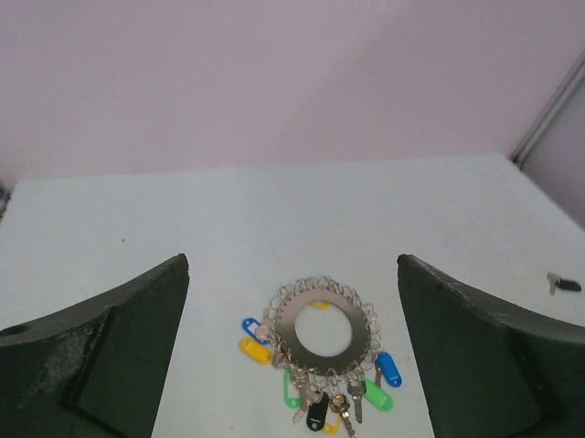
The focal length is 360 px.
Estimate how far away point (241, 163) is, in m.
0.744
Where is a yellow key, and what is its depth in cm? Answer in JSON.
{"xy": [250, 347], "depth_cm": 48.5}
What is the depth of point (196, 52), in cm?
56.0
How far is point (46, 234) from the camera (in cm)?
55.9
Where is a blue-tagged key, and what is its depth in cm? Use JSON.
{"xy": [387, 364], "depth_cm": 49.3}
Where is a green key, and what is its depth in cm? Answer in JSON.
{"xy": [377, 396], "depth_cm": 46.3}
